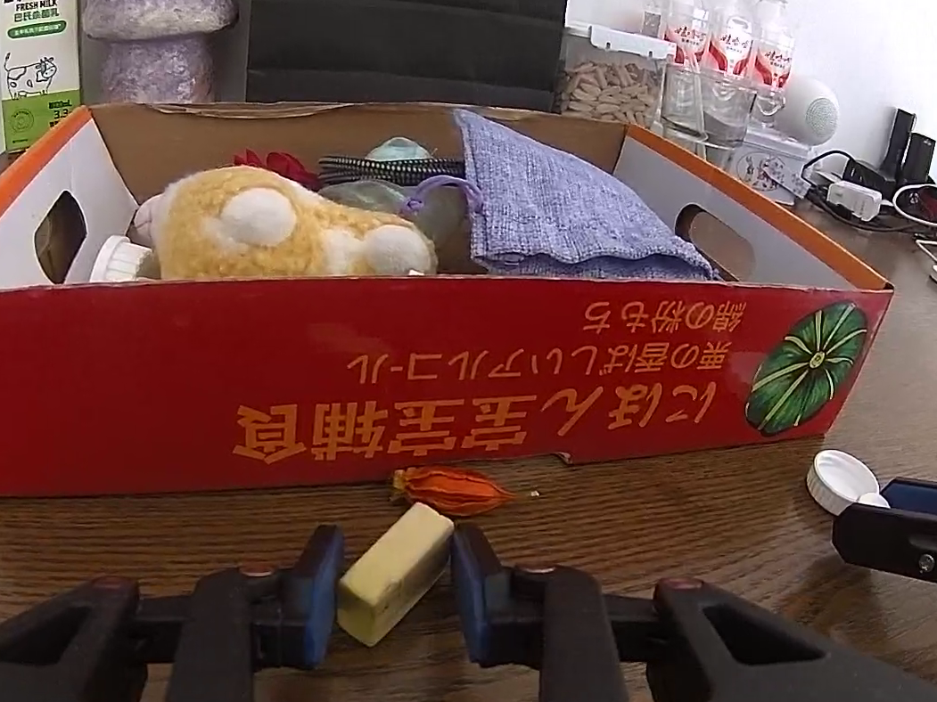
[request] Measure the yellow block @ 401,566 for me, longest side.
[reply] 0.036 metres
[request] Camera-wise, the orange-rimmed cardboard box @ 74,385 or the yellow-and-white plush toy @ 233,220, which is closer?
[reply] the orange-rimmed cardboard box
